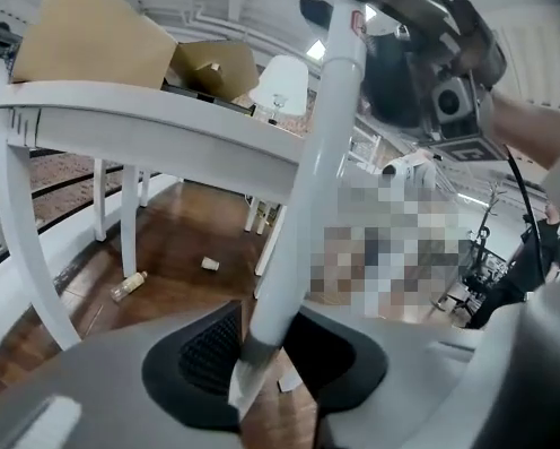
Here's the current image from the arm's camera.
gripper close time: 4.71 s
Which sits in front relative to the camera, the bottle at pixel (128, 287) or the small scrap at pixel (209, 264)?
bottle
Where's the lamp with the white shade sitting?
on the white table
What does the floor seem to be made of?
It looks like brown wood or wood-look planks.
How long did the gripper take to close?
The gripper took 4.71 s to close.
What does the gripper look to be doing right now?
It seems to be holding a long white pole or leg between its fingers, near a white table.
